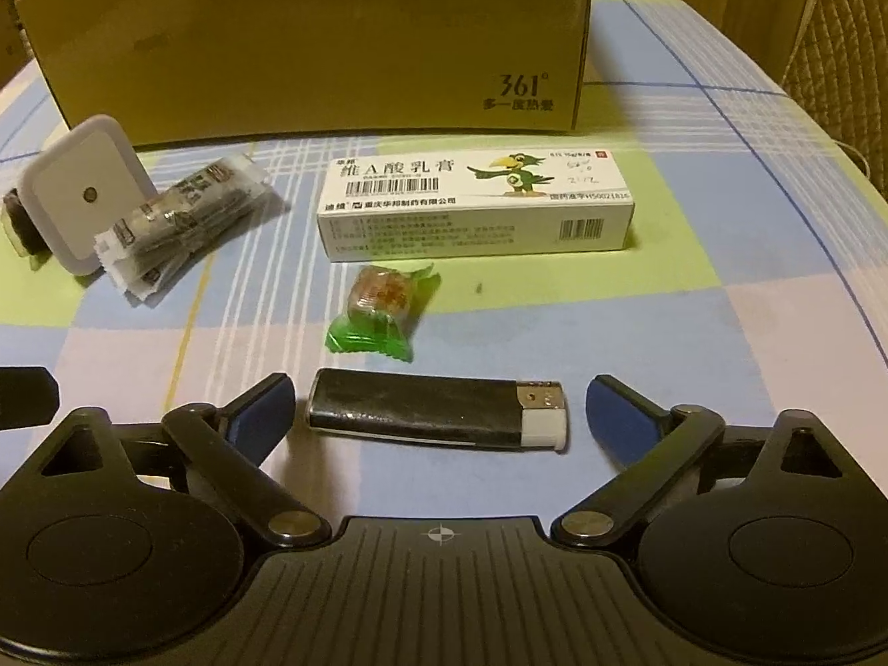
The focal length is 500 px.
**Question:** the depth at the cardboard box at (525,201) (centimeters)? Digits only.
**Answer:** 19.0

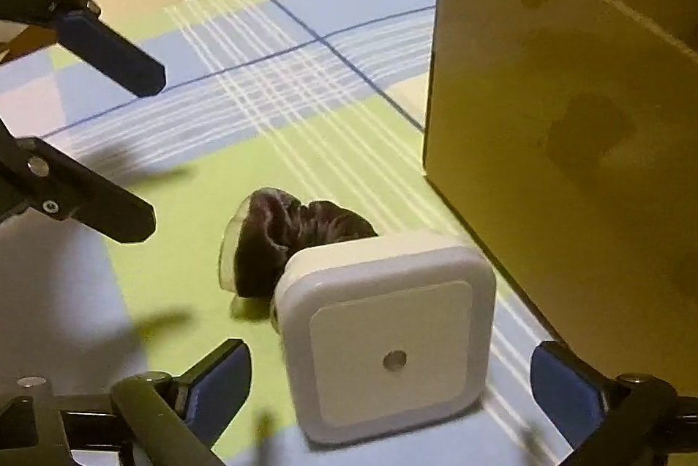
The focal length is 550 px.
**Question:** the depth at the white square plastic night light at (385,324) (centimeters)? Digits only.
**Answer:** 14.6

